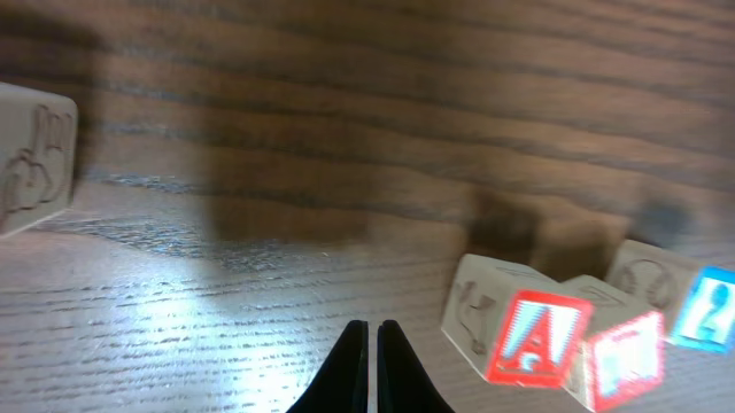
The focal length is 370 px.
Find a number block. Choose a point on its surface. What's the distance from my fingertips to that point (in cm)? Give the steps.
Where the fingertips would meet: at (366, 338), depth ≈ 9.5 cm
Number block: at (37, 113), depth ≈ 7.8 cm
Forward = object depth − fingertip depth = 7.8 − 9.5 = -1.7 cm
Right of the fingertips ≈ -6.9 cm
Down from the fingertips ≈ -5.3 cm
Straight-line distance = √(forward² + right² + down²) = √((-1.7)² + (-6.9)² + (-5.3)²) = 8.9 cm
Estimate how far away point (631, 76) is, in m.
0.134
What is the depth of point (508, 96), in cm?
12.3
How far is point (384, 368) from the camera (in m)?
0.070
